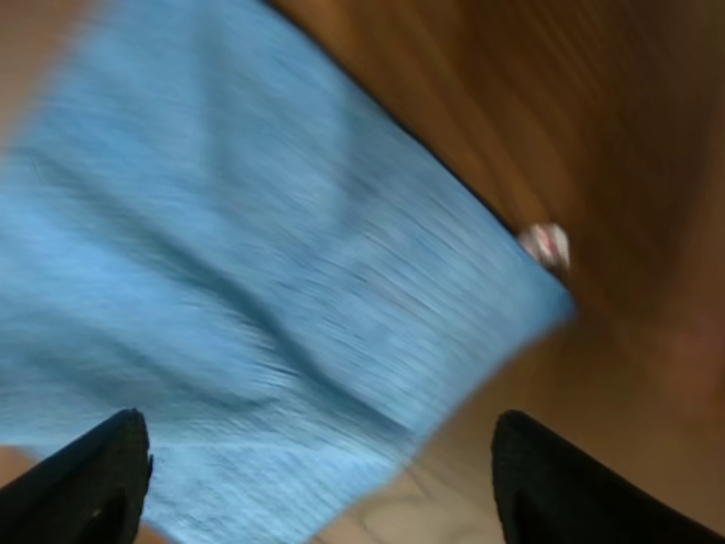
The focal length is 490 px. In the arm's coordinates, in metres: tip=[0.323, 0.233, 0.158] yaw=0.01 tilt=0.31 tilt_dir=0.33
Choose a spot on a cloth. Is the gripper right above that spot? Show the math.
Cloth: at (233, 269)
Going straight down, the gripper lands at: (219, 234)
Error right in the picture ≈ 0.006 m
Error up in the picture ≈ -0.020 m
Picture right, in the arm's axes = (cos(yaw), sin(yaw)) = (cos(0.01), sin(0.01)) = (1.000, 0.010)
Picture up, in the arm's axes = (-sin(yaw), cos(yaw)) = (-0.010, 1.000)
Move = error right · picture right + error up · picture up = 0.006 · (1.000, 0.010) + (-0.020) · (-0.010, 1.000) = (0.006, -0.020) m
New position = tip + move = (0.323, 0.233) + (0.006, -0.020) = (0.329, 0.213) m
Distance to move = √(0.006² + (-0.020)²) = 0.021 m
Lined up (within 0.02 m)? 0.021 ≥ 0.02, so no
